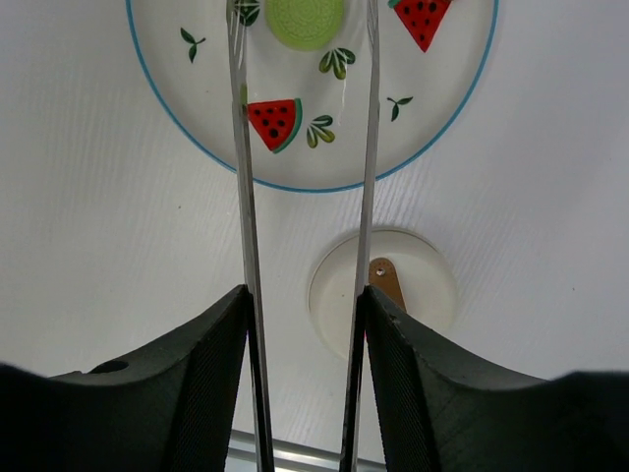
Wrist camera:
Fingertips to the round green food slice near x=305, y=25: how far?
Answer:
~0.162 metres.
How far forward, along the gripper's axis, is the watermelon-printed plate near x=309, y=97 from the tips of the jaws?
Answer:
~0.139 metres.
what's the side-to-side gap from the fingers to the watermelon-printed plate
Answer:
0.001 metres right.
